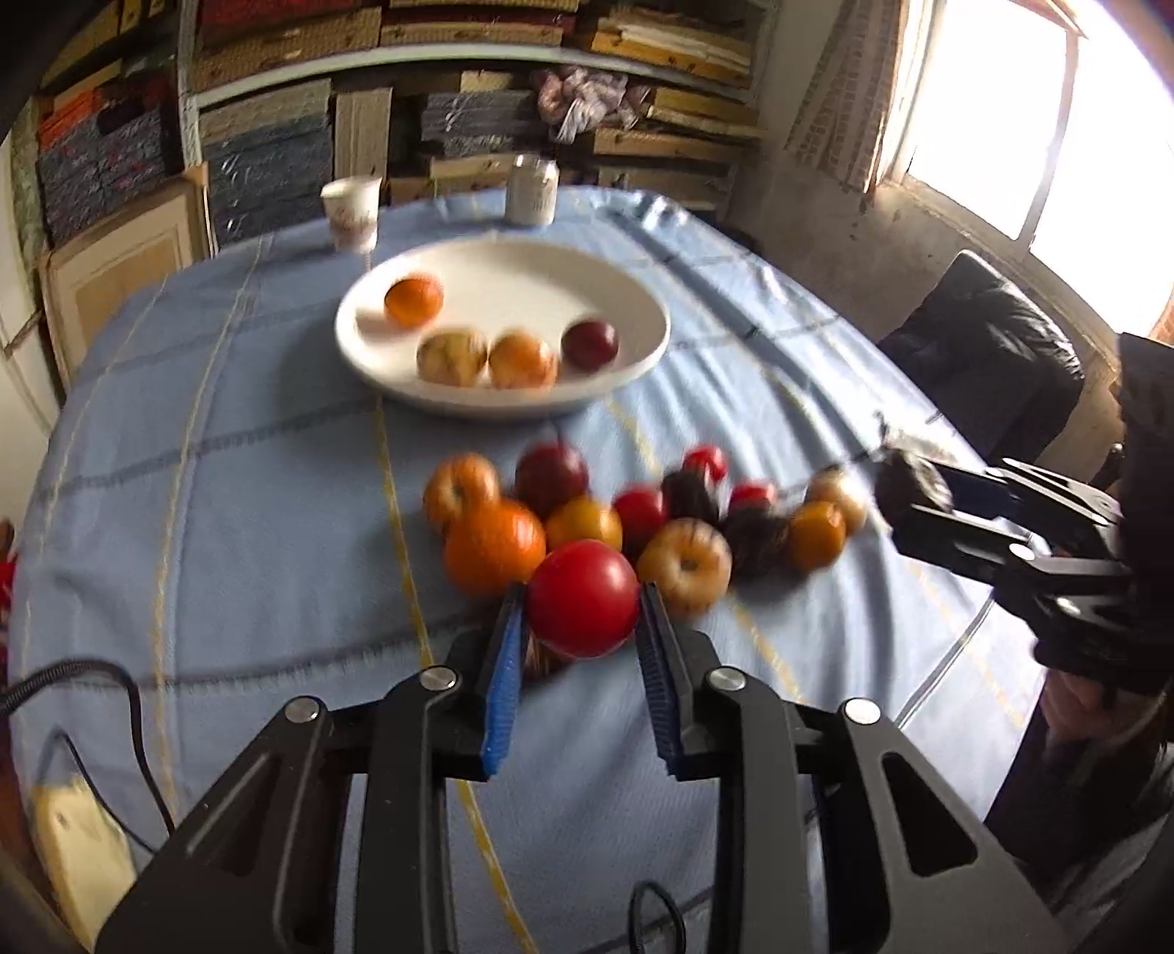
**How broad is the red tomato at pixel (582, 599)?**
2.8 cm.

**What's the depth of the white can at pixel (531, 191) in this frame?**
47.3 cm.

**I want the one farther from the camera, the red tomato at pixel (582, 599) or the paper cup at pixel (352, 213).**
The paper cup.

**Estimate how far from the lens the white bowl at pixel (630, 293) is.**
36.9 cm.

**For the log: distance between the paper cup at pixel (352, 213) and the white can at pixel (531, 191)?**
21.9 cm.

